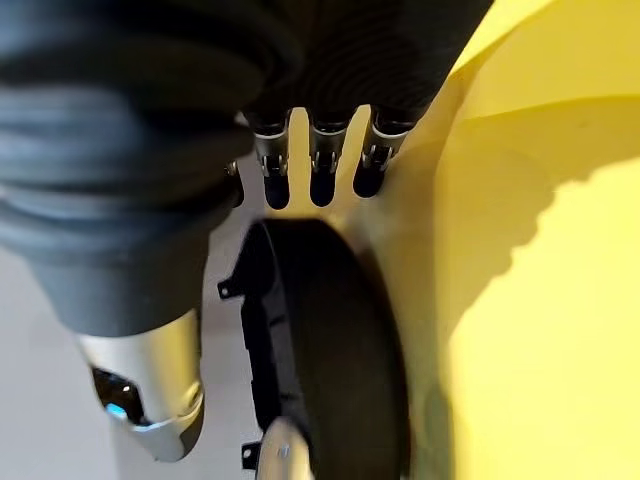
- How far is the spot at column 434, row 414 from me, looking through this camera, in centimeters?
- 14.1 centimeters.
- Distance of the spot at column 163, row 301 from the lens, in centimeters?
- 6.8 centimeters.
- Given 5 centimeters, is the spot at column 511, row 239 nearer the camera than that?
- No.
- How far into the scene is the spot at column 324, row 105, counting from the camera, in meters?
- 0.089 meters.
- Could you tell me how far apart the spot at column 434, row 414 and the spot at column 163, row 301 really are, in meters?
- 0.129 meters.
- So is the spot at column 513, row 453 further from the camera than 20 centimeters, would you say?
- No.
